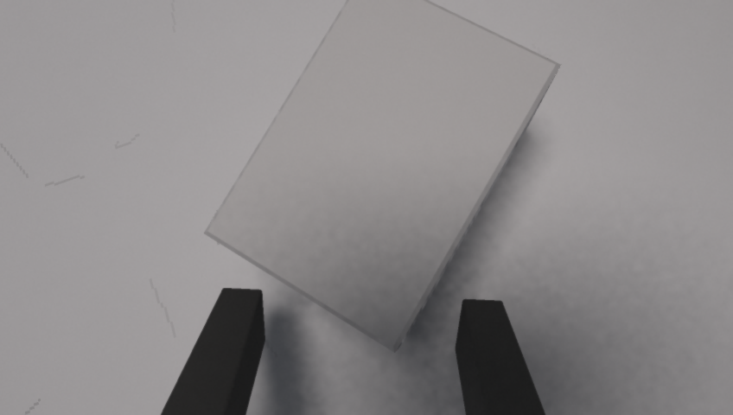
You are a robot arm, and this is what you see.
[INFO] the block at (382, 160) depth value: 3.6 in
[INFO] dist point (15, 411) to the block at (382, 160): 4.3 in
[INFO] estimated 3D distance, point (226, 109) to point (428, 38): 2.4 in
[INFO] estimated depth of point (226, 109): 5.4 in
